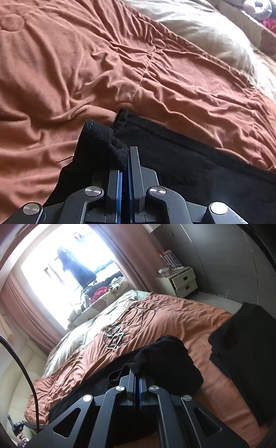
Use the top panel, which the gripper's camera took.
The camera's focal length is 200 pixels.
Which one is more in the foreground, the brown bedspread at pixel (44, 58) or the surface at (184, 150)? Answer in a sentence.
Measured from the camera, the closer of the brown bedspread at pixel (44, 58) and the surface at (184, 150) is the brown bedspread at pixel (44, 58).

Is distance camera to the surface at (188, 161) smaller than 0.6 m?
yes

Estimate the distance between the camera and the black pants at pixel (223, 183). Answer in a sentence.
The camera is separated from the black pants at pixel (223, 183) by 0.375 m.

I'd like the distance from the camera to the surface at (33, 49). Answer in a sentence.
The picture puts the surface at (33, 49) at a depth of 0.313 m.

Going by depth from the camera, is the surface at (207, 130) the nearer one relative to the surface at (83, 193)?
no

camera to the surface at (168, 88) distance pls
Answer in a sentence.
The range from the camera to the surface at (168, 88) is 0.517 m.

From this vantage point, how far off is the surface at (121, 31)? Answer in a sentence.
The surface at (121, 31) sits 0.587 m from the camera.

